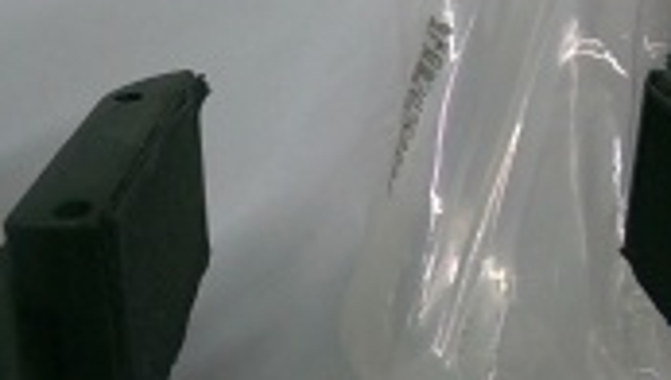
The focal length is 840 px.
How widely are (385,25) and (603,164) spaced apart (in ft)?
0.146

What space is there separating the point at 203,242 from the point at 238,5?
0.052 metres

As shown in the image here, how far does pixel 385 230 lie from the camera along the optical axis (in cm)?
12.9

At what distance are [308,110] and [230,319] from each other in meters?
0.037

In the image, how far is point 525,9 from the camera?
5.97 inches

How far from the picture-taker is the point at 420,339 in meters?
0.124

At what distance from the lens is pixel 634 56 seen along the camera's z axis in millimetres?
147

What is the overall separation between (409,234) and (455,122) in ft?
0.073

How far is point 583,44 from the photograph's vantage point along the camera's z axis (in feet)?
0.485

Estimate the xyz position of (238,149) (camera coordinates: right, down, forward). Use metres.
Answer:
(-0.015, -0.006, 0.130)

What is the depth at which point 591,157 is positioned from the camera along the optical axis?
13.7cm

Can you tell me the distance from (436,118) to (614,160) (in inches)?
1.19

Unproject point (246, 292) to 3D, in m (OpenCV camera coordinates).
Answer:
(-0.012, 0.015, 0.121)

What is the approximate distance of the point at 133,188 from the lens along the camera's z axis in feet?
0.257

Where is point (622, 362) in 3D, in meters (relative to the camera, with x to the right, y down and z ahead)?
(0.044, 0.026, 0.127)

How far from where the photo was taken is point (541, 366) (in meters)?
0.125

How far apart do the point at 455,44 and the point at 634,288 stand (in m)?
0.051

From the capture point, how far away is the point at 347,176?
132mm
